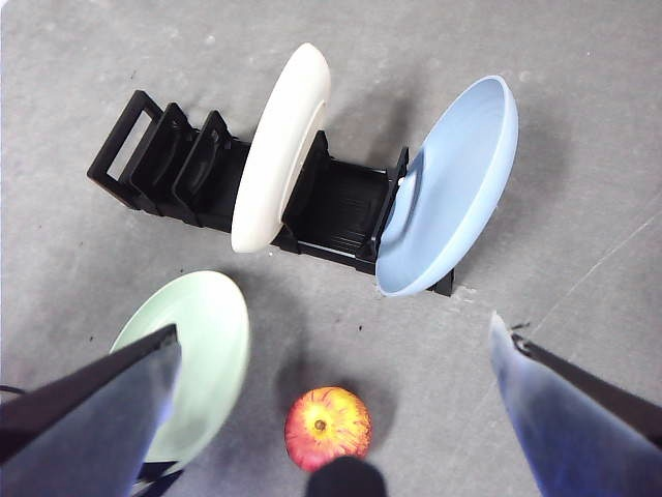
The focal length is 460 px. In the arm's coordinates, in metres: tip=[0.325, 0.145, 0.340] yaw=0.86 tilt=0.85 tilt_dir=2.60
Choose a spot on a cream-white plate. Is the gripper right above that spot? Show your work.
Cream-white plate: at (281, 145)
Where the gripper would land: (400, 435)
Offset right in the image ≈ -0.064 m
Offset up in the image ≈ 0.174 m
Image right, in the arm's axes = (cos(yaw), sin(yaw)) = (cos(0.86), sin(0.86)) = (0.652, 0.758)
Image up, in the arm's axes = (-sin(yaw), cos(yaw)) = (-0.758, 0.652)
Move = offset right × image right + offset up × image up = -0.064 × (0.652, 0.758) + 0.174 × (-0.758, 0.652) = (-0.174, 0.065) m
Target = tip + move = (0.325, 0.145) + (-0.174, 0.065) = (0.151, 0.210) m
Distance to move = √((-0.174)² + 0.065²) = 0.186 m
Lined up (within 0.02 m)? 0.186 ≥ 0.02, so no
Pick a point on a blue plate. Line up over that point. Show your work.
Blue plate: at (450, 186)
Where the gripper would land: (400, 435)
Offset right in the image ≈ 0.059 m
Offset up in the image ≈ 0.196 m
Image right, in the arm's axes = (cos(yaw), sin(yaw)) = (cos(0.86), sin(0.86)) = (0.652, 0.758)
Image up, in the arm's axes = (-sin(yaw), cos(yaw)) = (-0.758, 0.652)
Move = offset right × image right + offset up × image up = 0.059 × (0.652, 0.758) + 0.196 × (-0.758, 0.652) = (-0.110, 0.173) m
Target = tip + move = (0.325, 0.145) + (-0.110, 0.173) = (0.215, 0.318) m
Distance to move = √((-0.110)² + 0.173²) = 0.205 m
Already lined up (within 0.02 m)? 0.205 ≥ 0.02, so no
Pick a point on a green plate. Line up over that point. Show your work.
Green plate: at (191, 357)
Where the gripper would land: (400, 435)
Offset right in the image ≈ -0.209 m
Offset up in the image ≈ 0.075 m
Image right, in the arm's axes = (cos(yaw), sin(yaw)) = (cos(0.86), sin(0.86)) = (0.652, 0.758)
Image up, in the arm's axes = (-sin(yaw), cos(yaw)) = (-0.758, 0.652)
Move = offset right × image right + offset up × image up = -0.209 × (0.652, 0.758) + 0.075 × (-0.758, 0.652) = (-0.193, -0.110) m
Target = tip + move = (0.325, 0.145) + (-0.193, -0.110) = (0.132, 0.035) m
Distance to move = √((-0.193)² + (-0.110)²) = 0.222 m
Already lined up (within 0.02 m)? 0.222 ≥ 0.02, so no
